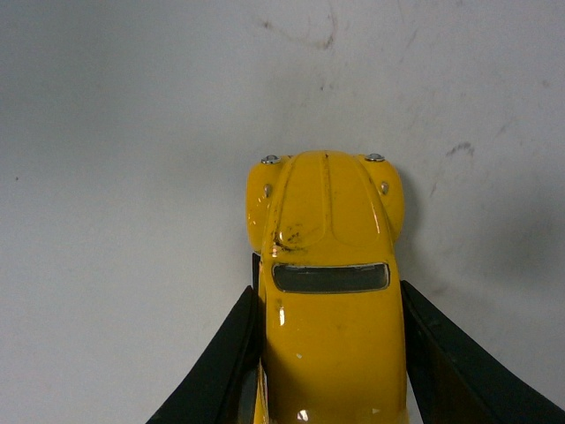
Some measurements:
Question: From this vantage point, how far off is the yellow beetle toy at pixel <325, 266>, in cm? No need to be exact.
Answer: approx. 9 cm

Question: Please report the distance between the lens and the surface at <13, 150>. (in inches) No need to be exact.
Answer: approx. 5 in

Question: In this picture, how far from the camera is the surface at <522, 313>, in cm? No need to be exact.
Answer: approx. 11 cm

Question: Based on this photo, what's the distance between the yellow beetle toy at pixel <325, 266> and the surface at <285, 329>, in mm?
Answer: approx. 19 mm

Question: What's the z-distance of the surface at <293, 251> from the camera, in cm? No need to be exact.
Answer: approx. 9 cm

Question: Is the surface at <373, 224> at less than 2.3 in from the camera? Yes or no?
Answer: no

